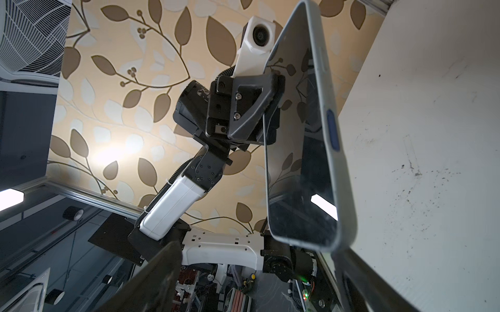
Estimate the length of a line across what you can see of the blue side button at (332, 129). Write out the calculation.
True size ≈ 2.1 cm
Opposite edges: (329, 109), (336, 151)
Size in the image = sqrt((336 - 329)^2 + (151 - 109)^2) = 43 px
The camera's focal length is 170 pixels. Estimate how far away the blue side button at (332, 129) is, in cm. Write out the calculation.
Distance = focal length * true size / size in the image = 170 * 2.1 / 43 = 8.3 cm
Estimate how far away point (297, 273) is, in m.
0.420
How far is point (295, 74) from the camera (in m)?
0.124
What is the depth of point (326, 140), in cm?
8.8
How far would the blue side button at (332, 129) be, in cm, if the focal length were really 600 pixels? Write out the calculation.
Distance = focal length * true size / size in the image = 600 * 2.1 / 43 = 29.3 cm
